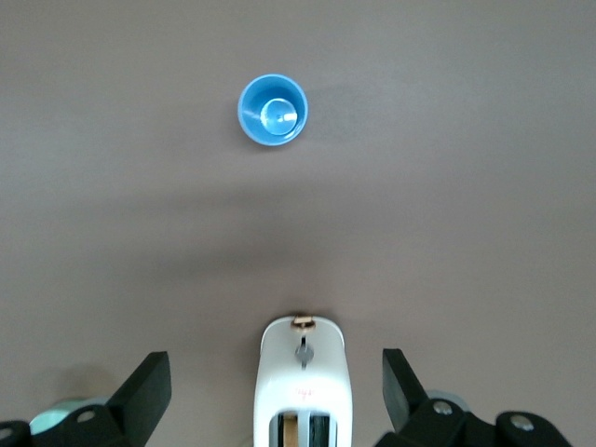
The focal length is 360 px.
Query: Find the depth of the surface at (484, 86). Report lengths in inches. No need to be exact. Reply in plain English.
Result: Approximately 20 inches.
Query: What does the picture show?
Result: It shows a gripper's view of a blue cup and a white appliance-like object on a greyish surface, with a pale teal object partly hidden at the lower left.
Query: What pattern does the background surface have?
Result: None, it's plain with soft shadows
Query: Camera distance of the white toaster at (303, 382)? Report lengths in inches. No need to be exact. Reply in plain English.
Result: The depth is 18 inches.
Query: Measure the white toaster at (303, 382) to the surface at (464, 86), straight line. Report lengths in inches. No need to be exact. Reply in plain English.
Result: About 18 inches.
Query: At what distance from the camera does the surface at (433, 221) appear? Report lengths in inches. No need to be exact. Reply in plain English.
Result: About 22 inches.
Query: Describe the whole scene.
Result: A blue cup stands upright and empty on a plain greyish surface, near the top of the view. A white, rounded appliance-like object with a slot is at the bottom, between two black gripper fingers. Part of a pale teal object shows behind the left finger.
